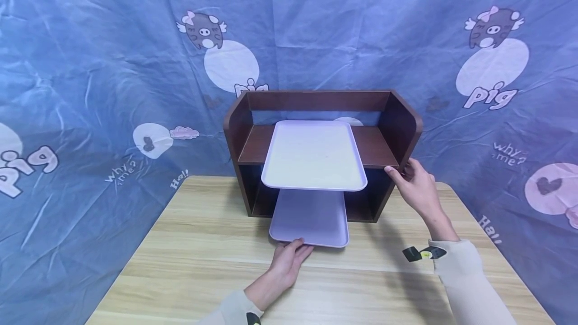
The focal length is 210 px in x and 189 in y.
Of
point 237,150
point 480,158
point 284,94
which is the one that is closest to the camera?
point 237,150

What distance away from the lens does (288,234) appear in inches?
22.52

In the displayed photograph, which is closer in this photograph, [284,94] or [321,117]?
[284,94]

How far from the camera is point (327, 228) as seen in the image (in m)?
0.588

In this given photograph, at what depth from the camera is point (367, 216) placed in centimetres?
65.2

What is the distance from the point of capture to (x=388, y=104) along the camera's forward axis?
1.813 feet

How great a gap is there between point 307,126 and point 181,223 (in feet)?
1.704

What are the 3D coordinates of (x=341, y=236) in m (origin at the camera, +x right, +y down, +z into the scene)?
(0.155, 0.221, 0.562)

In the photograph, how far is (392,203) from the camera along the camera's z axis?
2.307ft

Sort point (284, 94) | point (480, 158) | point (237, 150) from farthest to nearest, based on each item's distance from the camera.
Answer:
point (480, 158)
point (284, 94)
point (237, 150)

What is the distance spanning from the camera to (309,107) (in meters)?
0.615

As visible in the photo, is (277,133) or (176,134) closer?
(277,133)

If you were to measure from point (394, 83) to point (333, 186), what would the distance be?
1.127ft

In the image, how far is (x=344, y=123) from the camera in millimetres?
621

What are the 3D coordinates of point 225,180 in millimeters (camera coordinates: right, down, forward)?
(-238, 80, 843)

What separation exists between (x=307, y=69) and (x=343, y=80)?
0.324ft

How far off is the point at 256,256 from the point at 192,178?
447mm

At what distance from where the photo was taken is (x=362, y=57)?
0.498 meters

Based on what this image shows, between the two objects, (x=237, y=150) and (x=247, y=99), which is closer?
(x=237, y=150)

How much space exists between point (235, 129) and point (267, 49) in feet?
0.743

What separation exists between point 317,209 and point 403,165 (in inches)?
11.26

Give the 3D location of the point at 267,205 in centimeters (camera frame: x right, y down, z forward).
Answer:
(-5.5, 15.8, 69.0)

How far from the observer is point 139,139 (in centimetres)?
60.9
